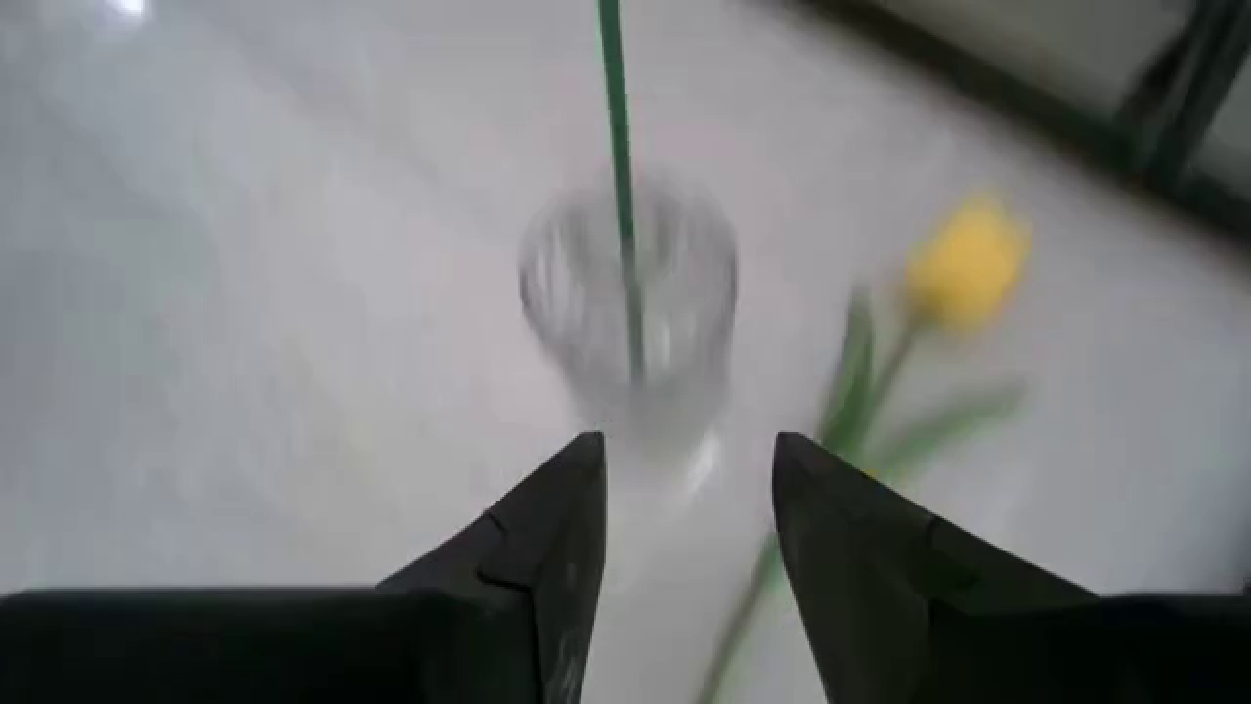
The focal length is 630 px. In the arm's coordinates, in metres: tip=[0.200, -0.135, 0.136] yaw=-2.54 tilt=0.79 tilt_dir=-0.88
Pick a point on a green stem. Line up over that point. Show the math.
Green stem: pixel (767, 570)
Where the gripper would land: (696, 558)
Offset right in the picture ≈ 0.025 m
Offset up in the picture ≈ -0.004 m
Picture right, in the arm's axes = (cos(yaw), sin(yaw)) = (cos(-2.54), sin(-2.54)) = (-0.824, -0.566)
Picture up, in the arm's axes = (-sin(yaw), cos(yaw)) = (0.566, -0.824)
Move = offset right × picture right + offset up × picture up = 0.025 × (-0.824, -0.566) + (-0.004) × (0.566, -0.824) = (-0.023, -0.011) m
Goal = tip + move = (0.200, -0.135) + (-0.023, -0.011) = (0.177, -0.146) m
Distance to move = √((-0.023)² + (-0.011)²) = 0.025 m
Lined up before the move (within 0.02 m)? 0.025 ≥ 0.02, so no
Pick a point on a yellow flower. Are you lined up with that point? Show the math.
Yellow flower: pixel (966, 264)
Where the gripper would land: (696, 558)
Offset right in the picture ≈ 0.107 m
Offset up in the picture ≈ 0.103 m
Picture right, in the arm's axes = (cos(yaw), sin(yaw)) = (cos(-2.54), sin(-2.54)) = (-0.824, -0.566)
Picture up, in the arm's axes = (-sin(yaw), cos(yaw)) = (0.566, -0.824)
Move = offset right × picture right + offset up × picture up = 0.107 × (-0.824, -0.566) + 0.103 × (0.566, -0.824) = (-0.030, -0.145) m
Goal = tip + move = (0.200, -0.135) + (-0.030, -0.145) = (0.170, -0.280) m
Distance to move = √((-0.030)² + (-0.145)²) = 0.148 m
Lined up (within 0.02 m)? 0.148 ≥ 0.02, so no
